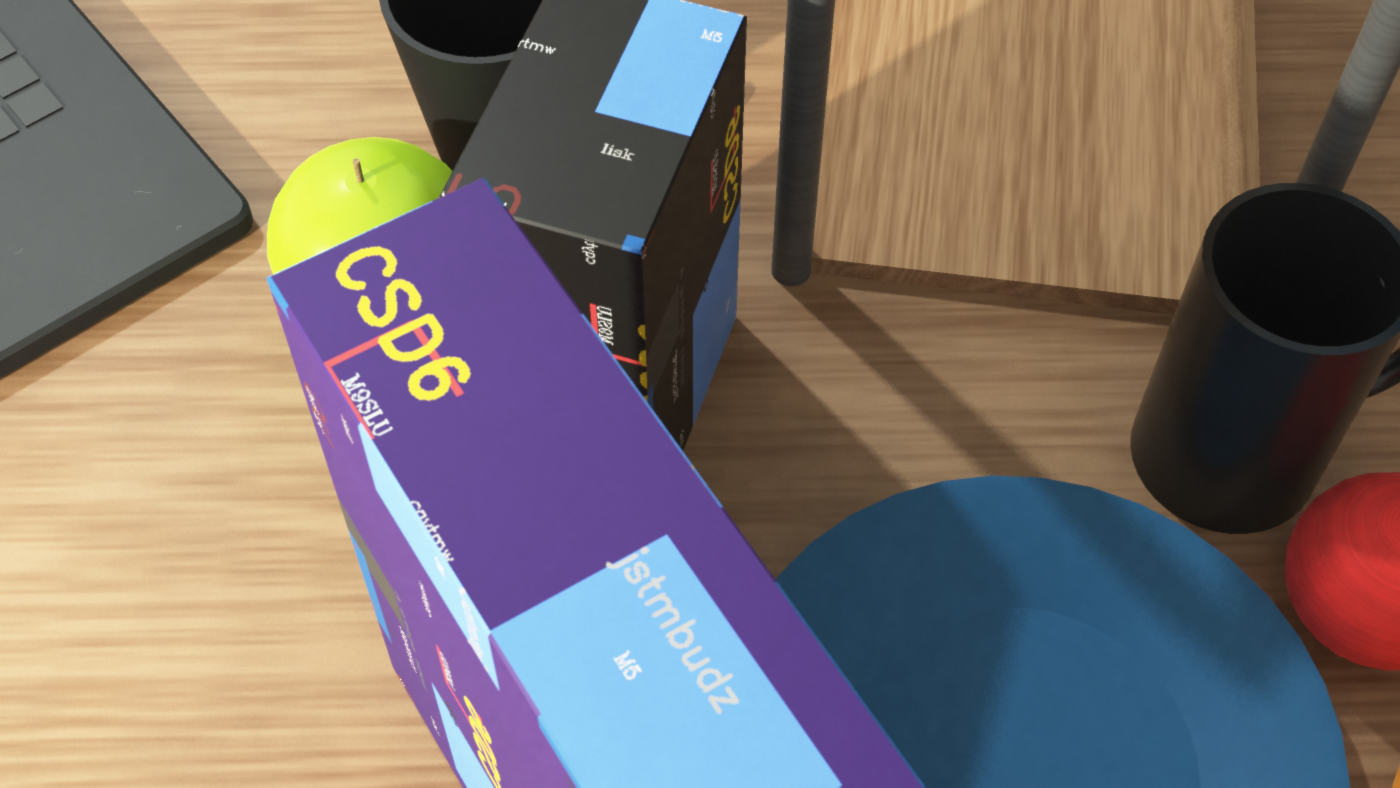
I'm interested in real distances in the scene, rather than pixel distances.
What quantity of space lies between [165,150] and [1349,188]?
45.7 centimetres

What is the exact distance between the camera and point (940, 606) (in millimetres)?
607

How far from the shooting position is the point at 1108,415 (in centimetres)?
65.5

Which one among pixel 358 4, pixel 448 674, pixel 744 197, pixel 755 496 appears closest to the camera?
pixel 448 674

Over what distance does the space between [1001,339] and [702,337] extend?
4.77 inches

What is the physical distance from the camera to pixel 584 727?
1.184 ft

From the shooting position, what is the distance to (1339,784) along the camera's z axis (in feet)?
1.84

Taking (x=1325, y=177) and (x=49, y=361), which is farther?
(x=49, y=361)

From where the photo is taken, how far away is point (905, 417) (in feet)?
2.15

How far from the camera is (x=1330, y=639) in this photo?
57.9 centimetres

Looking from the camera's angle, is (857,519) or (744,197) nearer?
(857,519)

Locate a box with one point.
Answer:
(629, 178)

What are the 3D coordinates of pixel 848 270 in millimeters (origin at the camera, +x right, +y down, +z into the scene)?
(55, -46, 685)

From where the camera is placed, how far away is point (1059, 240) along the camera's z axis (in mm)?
686

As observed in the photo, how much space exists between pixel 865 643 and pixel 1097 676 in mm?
76

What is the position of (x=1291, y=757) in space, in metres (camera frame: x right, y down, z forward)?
(0.183, 0.113, 0.569)

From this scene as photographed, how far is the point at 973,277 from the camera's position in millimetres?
677

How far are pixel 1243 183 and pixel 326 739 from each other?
396 mm
